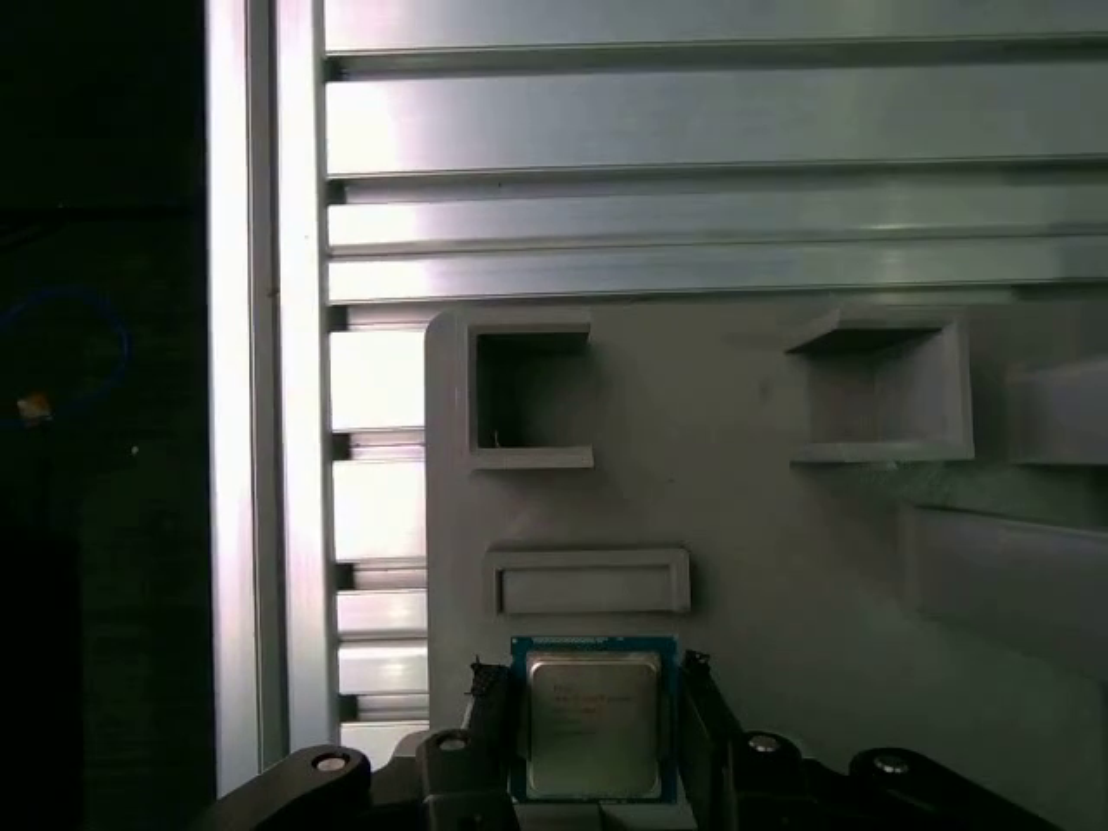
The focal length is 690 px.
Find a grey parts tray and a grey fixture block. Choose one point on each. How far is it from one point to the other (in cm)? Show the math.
Grey parts tray: pixel (682, 399), depth ~ 20.5 cm
Grey fixture block: pixel (887, 367), depth ~ 19.5 cm
Offset in the image plane ~ 5.8 cm
Depth offset = 20.5 - 19.5 = 1.0 cm
Total distance = sqrt(offset in the image plane**2 + depth offset**2) = sqrt(5.8**2 + 1.0**2) = 5.9 cm
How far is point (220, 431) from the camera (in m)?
0.21
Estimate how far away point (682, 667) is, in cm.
13.9
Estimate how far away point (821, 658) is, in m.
0.20
